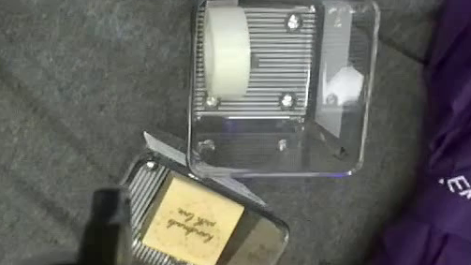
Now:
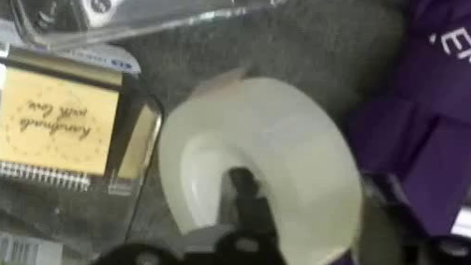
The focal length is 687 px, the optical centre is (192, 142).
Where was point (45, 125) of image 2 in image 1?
[184, 227]
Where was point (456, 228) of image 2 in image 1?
out of view
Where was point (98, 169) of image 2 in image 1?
out of view
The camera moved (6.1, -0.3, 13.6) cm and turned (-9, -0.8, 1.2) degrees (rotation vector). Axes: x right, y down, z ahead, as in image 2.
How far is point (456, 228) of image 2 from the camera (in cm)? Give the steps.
Same point in image 1: out of view, so can't triangulate
Depth ≈ 38.6 cm
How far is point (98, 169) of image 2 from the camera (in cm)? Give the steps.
Same point in image 1: out of view, so can't triangulate
Depth ≈ 31.1 cm
